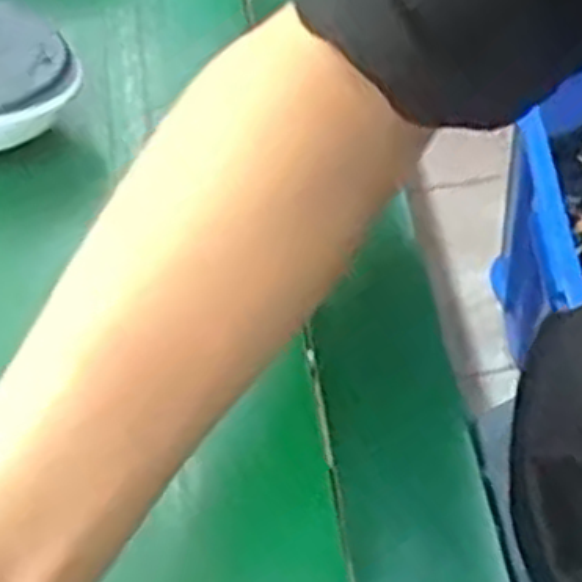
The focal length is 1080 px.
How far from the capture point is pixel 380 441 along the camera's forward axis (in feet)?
1.275

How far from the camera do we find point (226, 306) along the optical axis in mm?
310

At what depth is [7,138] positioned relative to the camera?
0.468m

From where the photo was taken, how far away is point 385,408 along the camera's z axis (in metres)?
0.396

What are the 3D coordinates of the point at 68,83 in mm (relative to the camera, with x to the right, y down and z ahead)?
(-93, -86, 462)

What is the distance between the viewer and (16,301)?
1.566ft

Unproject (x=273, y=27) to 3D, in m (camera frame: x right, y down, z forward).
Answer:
(-0.005, -0.085, 0.351)

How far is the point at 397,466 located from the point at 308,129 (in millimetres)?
130

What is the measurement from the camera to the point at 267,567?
396mm

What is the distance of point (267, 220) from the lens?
1.040ft

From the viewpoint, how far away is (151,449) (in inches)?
11.58

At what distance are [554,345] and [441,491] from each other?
5.14 inches

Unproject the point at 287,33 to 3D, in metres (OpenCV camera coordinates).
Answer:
(-0.001, -0.081, 0.343)

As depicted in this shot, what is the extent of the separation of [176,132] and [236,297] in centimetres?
5.8

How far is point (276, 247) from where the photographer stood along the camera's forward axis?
32.1cm
